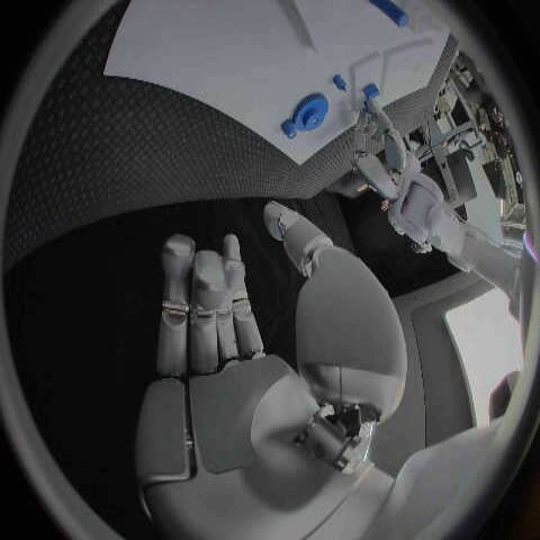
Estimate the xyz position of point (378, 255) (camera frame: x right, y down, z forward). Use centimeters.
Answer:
(227.0, -21.5, 256.3)

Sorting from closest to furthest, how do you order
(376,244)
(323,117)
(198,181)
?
(323,117)
(198,181)
(376,244)

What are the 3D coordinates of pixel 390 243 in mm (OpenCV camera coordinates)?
(2397, -394, 2314)

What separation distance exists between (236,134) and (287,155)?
0.155 m

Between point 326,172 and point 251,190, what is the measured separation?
328 millimetres

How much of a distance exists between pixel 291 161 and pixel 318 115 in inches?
6.28

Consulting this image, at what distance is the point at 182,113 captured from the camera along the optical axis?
0.112 meters

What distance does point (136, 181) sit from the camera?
5.65 inches

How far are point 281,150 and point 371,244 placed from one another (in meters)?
3.162

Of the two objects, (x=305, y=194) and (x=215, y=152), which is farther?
(x=305, y=194)

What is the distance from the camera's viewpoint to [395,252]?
2.300m

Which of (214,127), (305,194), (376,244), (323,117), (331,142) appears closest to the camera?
(214,127)

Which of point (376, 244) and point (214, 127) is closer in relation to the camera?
point (214, 127)

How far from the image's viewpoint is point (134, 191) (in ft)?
0.501

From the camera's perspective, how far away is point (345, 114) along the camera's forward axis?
212mm

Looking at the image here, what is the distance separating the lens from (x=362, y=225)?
262.2cm

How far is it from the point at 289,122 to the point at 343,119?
0.484 ft

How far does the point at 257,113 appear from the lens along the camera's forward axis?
15.7 centimetres

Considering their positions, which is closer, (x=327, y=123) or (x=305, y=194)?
(x=327, y=123)

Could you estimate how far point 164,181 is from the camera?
179 millimetres

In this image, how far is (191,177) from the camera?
0.209 m

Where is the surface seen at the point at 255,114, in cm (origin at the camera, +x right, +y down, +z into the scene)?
(-1.3, -16.2, 15.9)

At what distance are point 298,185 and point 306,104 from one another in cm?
35.4
